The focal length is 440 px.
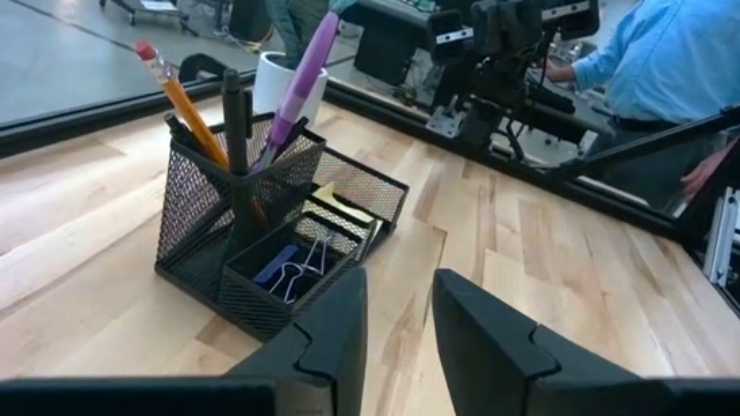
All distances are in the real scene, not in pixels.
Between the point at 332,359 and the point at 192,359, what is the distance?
8.42 inches

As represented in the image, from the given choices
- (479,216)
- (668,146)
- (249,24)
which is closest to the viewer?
(479,216)

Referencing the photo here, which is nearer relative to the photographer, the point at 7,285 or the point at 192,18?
the point at 7,285

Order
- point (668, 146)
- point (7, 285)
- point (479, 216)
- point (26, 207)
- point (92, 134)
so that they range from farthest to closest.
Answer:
1. point (668, 146)
2. point (479, 216)
3. point (92, 134)
4. point (26, 207)
5. point (7, 285)

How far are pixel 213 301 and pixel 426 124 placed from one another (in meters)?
0.560

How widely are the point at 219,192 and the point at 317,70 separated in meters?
0.110

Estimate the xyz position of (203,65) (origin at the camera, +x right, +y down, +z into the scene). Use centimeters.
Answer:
(-24.7, -21.1, 64.3)

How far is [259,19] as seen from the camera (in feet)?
12.694

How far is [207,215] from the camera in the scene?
281 millimetres

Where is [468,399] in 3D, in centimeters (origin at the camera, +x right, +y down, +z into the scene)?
(1.8, 3.6, 8.2)

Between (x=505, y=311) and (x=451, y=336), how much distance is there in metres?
0.015

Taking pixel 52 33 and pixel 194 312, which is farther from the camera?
pixel 52 33

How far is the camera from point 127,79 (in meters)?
2.881

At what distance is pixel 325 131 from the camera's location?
646 mm

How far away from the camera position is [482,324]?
0.246ft

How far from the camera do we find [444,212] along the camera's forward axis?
1.734 feet

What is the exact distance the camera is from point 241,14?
392.2 centimetres

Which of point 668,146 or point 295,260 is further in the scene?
point 668,146

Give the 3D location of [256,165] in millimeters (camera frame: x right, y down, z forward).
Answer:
(-73, -27, 281)

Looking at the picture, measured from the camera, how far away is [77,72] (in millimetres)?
2753

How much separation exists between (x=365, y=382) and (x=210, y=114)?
42.5 centimetres

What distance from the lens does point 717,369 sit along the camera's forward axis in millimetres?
416

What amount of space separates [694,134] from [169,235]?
0.734 m
